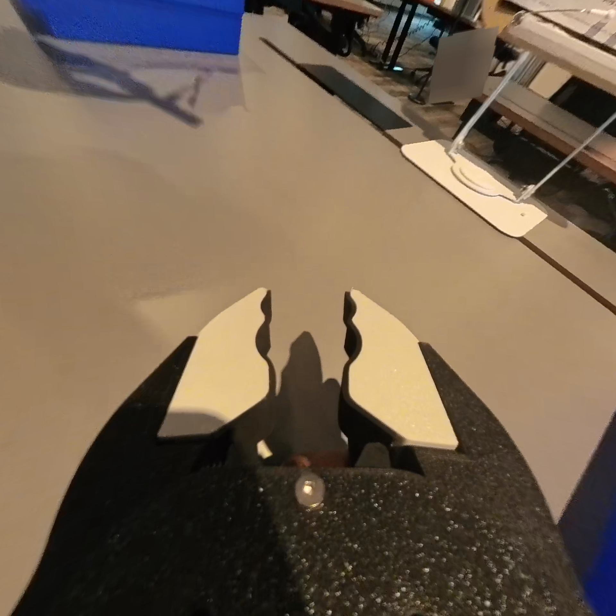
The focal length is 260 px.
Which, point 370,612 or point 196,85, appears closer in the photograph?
point 370,612

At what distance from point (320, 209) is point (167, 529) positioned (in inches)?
11.04

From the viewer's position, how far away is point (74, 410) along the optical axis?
0.442ft

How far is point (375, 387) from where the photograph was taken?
0.240ft

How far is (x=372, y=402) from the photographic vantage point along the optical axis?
6.9 cm

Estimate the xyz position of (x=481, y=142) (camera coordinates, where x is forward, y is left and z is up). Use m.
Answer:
(3.028, -2.028, 1.942)

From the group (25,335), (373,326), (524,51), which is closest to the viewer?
(373,326)

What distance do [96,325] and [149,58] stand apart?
0.44 metres

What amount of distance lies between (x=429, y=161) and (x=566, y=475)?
42.4 cm

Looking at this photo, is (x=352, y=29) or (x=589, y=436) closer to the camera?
(x=589, y=436)

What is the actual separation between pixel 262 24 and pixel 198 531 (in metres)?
0.91

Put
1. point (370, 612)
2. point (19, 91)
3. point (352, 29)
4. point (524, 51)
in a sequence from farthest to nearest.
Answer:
point (352, 29), point (524, 51), point (19, 91), point (370, 612)

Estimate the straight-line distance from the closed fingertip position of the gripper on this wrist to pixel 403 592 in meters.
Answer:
0.12

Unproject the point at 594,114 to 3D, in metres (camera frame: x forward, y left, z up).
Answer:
(1.915, -2.127, 1.435)

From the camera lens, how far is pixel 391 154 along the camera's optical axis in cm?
40.1

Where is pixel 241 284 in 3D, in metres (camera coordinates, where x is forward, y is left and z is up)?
(0.203, 0.052, 0.019)

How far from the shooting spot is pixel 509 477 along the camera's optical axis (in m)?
0.05

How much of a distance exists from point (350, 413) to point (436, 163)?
476 mm

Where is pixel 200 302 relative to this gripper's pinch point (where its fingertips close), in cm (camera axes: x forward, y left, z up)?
(4.3, 7.7, -0.6)

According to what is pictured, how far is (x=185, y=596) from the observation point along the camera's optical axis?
0.122 feet

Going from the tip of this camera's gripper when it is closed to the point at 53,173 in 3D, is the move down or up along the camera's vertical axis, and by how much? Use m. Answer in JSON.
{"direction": "up", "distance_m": 0.101}

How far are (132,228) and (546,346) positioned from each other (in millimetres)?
389

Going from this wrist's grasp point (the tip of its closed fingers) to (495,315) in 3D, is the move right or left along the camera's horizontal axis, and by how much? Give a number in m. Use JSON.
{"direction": "right", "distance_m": 0.188}

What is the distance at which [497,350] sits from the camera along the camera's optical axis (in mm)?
232

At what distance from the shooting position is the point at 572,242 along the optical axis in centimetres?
39.2

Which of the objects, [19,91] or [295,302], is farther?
[19,91]

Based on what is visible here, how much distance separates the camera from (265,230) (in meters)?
0.24
